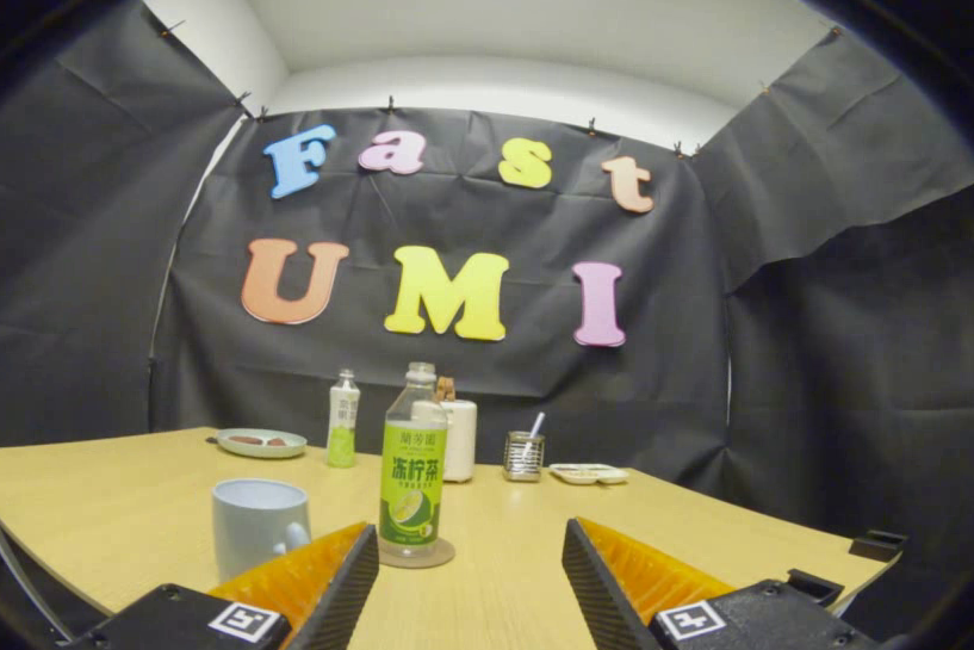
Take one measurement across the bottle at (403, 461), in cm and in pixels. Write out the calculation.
Real span ≈ 5.5 cm
Opposite edges: (382, 459), (442, 465)
Span in the image = sqrt((442 - 382)^2 + (465 - 459)^2) = 60 px
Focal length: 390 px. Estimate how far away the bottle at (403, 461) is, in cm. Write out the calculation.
Distance from the camera = focal length * real span / span in the image = 390 * 5.5 / 60 = 35.8 cm
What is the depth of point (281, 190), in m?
1.035
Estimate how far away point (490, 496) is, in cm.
59.5
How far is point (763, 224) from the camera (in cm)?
78.9
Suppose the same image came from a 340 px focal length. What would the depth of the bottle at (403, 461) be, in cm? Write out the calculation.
Distance from the camera = focal length * real span / span in the image = 340 * 5.5 / 60 = 31.2 cm
